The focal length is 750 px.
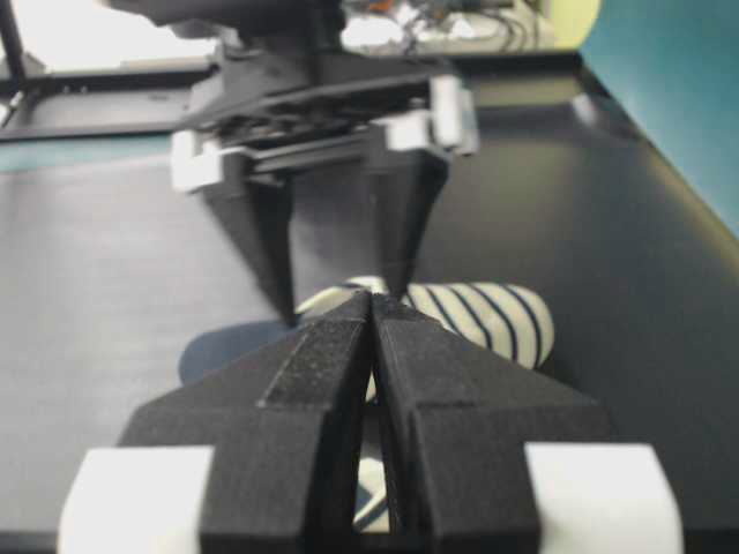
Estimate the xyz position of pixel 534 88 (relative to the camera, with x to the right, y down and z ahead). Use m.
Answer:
(0.223, -0.264, 0.992)

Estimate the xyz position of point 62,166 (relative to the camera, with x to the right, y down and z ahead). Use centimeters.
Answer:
(-32.4, -13.0, 80.5)

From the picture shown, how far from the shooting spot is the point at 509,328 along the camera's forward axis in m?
0.50

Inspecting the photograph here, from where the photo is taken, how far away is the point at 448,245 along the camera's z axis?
0.67 metres

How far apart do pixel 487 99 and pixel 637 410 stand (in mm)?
561

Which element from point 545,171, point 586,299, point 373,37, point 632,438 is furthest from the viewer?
point 373,37

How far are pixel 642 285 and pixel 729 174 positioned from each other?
0.19 m

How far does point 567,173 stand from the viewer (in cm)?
77.4

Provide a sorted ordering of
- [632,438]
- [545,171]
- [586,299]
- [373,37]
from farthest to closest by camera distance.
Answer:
[373,37] > [545,171] > [586,299] > [632,438]

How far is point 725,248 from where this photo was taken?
2.173 feet

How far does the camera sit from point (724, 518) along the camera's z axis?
17.06 inches

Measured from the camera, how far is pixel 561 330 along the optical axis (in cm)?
57.1

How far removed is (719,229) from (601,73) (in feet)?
1.30

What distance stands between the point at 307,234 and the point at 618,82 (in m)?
0.51

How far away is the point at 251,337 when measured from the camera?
556 mm

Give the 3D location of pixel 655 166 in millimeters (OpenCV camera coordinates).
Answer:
(304, -127, 785)

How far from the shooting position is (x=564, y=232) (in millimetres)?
684

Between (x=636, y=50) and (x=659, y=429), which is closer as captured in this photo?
(x=659, y=429)

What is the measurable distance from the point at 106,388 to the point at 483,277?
0.31 meters

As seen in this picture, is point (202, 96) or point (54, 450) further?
point (202, 96)

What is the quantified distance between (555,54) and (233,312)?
2.271 feet

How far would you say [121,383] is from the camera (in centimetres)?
53.5

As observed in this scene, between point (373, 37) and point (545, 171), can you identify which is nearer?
point (545, 171)
